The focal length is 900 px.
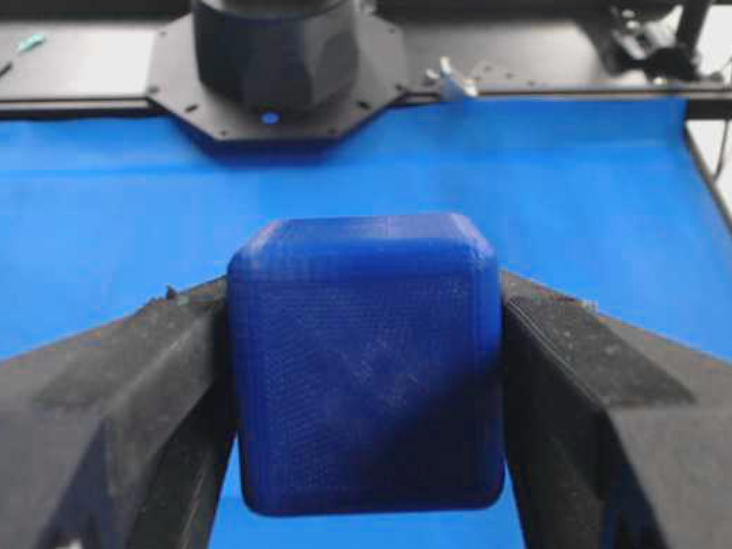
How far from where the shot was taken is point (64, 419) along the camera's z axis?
0.091m

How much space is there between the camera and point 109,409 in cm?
9.4

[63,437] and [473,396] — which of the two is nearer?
[63,437]

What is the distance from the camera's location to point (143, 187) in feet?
2.077

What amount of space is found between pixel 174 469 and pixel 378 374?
33mm

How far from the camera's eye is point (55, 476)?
0.083 metres

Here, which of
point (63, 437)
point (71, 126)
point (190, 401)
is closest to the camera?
point (63, 437)

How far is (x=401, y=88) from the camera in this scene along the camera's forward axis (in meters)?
0.685

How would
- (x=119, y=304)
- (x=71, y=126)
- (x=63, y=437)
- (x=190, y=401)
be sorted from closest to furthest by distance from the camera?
(x=63, y=437) → (x=190, y=401) → (x=119, y=304) → (x=71, y=126)

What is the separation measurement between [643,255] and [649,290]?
3.2 cm

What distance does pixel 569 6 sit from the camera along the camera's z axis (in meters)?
0.822

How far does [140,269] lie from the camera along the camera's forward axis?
1.914 ft

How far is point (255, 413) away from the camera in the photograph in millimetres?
132

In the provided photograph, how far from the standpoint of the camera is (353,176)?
0.650m

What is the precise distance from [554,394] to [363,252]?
0.112 ft

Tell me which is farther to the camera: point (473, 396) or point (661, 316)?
point (661, 316)

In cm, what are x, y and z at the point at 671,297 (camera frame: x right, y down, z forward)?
(19.8, 1.5, 58.5)

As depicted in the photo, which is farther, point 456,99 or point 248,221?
point 456,99

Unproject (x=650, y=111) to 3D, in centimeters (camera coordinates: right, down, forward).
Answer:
(21.8, -12.5, 69.0)

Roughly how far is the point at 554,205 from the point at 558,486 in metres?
0.528

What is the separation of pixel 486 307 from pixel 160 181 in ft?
1.765

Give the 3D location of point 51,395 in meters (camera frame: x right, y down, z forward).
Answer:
(-0.034, 0.013, 0.097)
